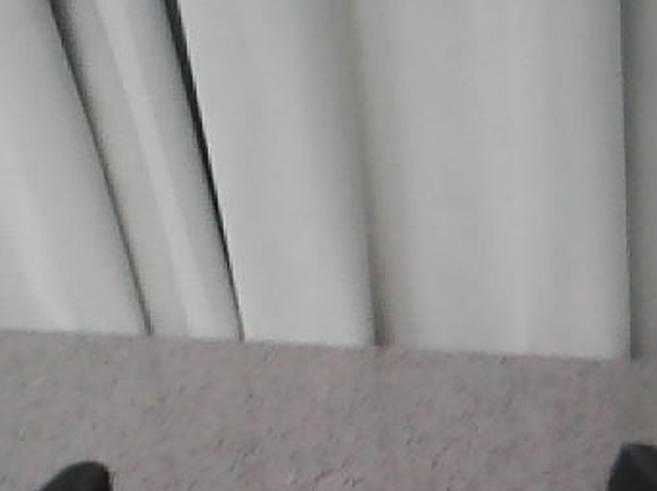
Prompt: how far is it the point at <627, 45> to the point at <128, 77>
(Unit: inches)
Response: about 11.9 in

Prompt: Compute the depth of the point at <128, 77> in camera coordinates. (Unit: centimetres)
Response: about 59.9 cm

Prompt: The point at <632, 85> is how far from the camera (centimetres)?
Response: about 53.5 cm

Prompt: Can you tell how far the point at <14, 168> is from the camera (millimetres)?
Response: about 664 mm

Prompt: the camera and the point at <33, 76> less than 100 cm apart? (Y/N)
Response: Y

